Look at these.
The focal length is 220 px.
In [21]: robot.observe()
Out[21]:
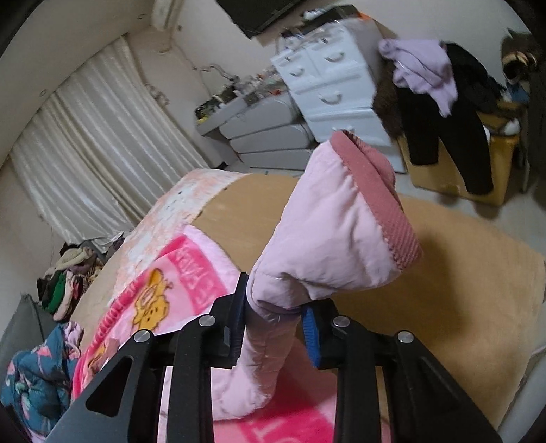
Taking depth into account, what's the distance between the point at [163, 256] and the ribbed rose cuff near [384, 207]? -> 617 millimeters
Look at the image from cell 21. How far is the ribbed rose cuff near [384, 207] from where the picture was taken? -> 70 millimeters
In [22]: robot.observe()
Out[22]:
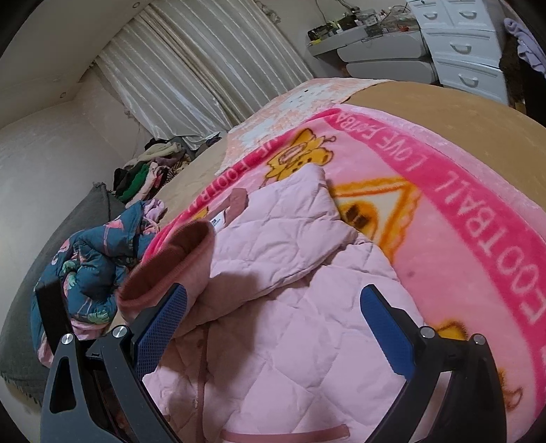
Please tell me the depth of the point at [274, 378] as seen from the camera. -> 179 millimeters
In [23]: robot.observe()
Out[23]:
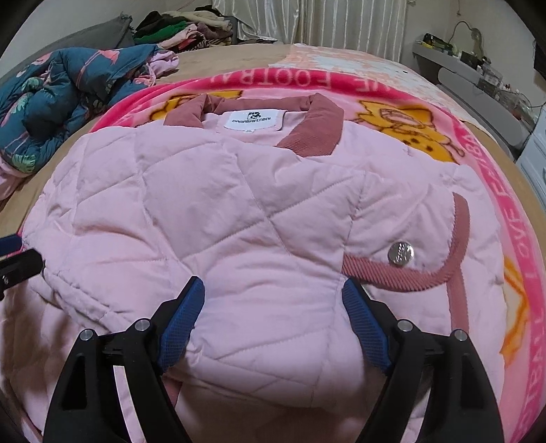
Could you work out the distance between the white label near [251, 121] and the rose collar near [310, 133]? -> 95 millimeters
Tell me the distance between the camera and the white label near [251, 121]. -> 263 millimeters
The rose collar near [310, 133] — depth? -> 210 millimeters
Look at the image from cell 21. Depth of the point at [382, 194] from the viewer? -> 73 millimeters
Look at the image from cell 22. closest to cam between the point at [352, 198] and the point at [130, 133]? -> The point at [352, 198]
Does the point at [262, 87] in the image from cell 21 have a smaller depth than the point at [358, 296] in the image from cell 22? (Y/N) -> N
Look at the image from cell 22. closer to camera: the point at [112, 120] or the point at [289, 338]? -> The point at [289, 338]
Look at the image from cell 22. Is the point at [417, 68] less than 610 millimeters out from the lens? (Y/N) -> N
